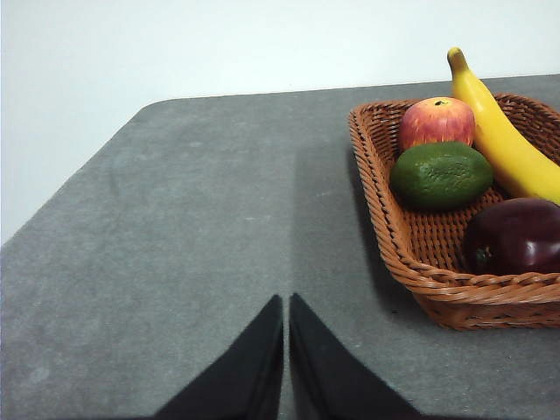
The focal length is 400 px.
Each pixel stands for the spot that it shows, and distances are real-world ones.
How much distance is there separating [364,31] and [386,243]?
0.54 meters

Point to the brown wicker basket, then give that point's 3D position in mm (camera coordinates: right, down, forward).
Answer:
[412, 262], at (67, 28, 213)

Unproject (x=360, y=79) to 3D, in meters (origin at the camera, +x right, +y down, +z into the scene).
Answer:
(0.131, -0.231, 0.700)

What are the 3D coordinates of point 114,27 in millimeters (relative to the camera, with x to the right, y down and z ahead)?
(-284, -302, 659)

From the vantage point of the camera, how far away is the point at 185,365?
24.3 cm

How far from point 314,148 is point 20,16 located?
55.0cm

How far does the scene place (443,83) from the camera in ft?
2.25

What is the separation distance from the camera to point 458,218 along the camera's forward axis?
1.095ft

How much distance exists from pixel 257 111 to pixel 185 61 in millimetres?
167

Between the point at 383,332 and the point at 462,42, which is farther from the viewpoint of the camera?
the point at 462,42

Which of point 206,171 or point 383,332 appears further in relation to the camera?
point 206,171

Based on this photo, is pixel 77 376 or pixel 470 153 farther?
pixel 470 153

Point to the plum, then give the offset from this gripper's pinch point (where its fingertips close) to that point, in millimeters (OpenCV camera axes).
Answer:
(514, 237), offset (134, -14, 113)

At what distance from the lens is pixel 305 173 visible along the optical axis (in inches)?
17.43

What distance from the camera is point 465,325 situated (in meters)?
0.24

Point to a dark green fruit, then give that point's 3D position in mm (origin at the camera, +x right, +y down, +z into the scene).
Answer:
[440, 173], at (122, -29, 315)

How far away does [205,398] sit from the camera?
72 millimetres

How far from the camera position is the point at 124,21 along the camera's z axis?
2.147 feet

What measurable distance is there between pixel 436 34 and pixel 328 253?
517 millimetres

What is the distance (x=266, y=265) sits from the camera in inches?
12.41
